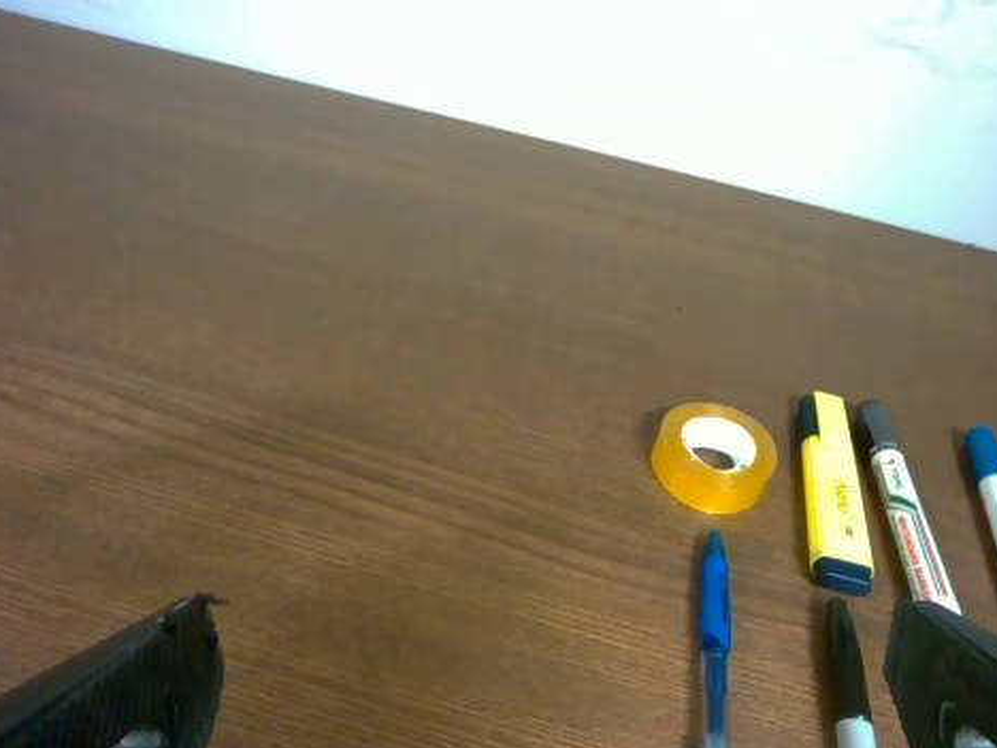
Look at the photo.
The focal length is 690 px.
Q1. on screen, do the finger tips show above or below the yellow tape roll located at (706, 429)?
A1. The finger tips appear below the yellow tape roll located at (706, 429) in the 2D image.

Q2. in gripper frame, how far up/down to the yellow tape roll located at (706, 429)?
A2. The up/down offset of the yellow tape roll located at (706, 429) from the tool axis, in the gripper's own frame, is 3.4 in down.

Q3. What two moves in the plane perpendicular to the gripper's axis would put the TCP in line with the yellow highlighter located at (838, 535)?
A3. The alignment correction needed for the yellow highlighter located at (838, 535) in the tool frame is 4.6 in to the right and 4.4 in down.

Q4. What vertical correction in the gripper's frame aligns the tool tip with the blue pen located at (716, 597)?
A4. In the gripper's frame, the vertical correction needed to align with the blue pen located at (716, 597) is 4.6 in down.

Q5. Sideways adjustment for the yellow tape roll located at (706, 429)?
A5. Probably 2.7 in to the right.

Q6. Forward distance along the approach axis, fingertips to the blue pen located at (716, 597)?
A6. Something like 5.4 in.

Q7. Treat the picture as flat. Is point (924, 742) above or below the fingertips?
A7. Point (924, 742) appears below the fingertips in the picture.

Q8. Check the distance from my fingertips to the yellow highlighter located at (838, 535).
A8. Around 9.3 in to the yellow highlighter located at (838, 535).

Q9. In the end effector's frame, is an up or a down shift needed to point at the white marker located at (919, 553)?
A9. In gripper coordinates, pointing straight at the white marker located at (919, 553) requires the gripper to move down.

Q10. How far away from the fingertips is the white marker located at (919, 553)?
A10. About 10.1 in.

